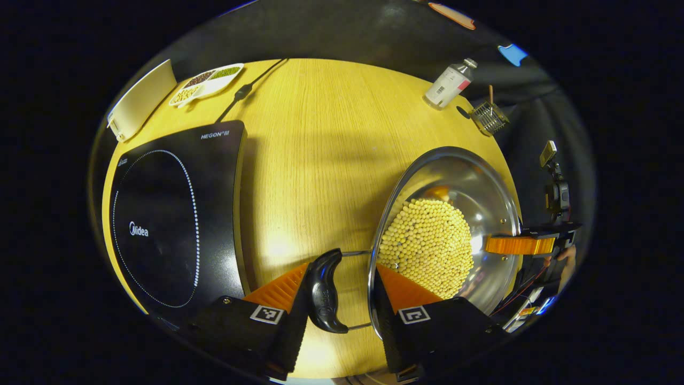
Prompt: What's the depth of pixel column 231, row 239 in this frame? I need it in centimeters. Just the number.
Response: 10.9

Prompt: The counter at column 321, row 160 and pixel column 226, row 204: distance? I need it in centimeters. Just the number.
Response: 12.3

